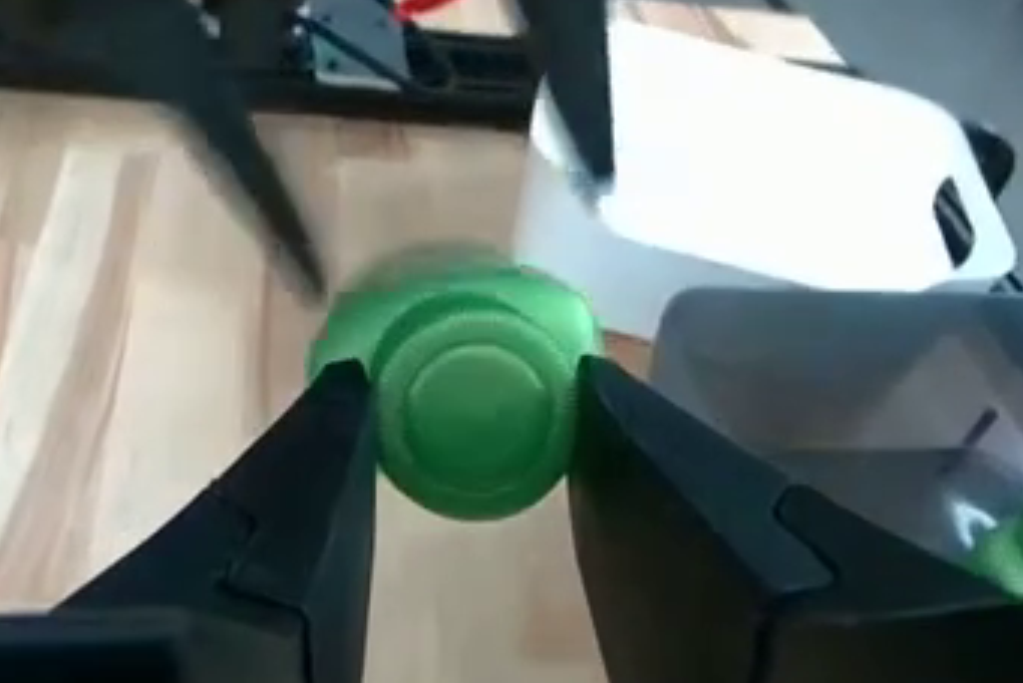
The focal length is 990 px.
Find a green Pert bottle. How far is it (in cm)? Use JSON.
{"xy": [470, 332], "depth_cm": 10.4}
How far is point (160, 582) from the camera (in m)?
0.06
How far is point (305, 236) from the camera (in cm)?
16.2
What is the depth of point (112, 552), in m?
0.32
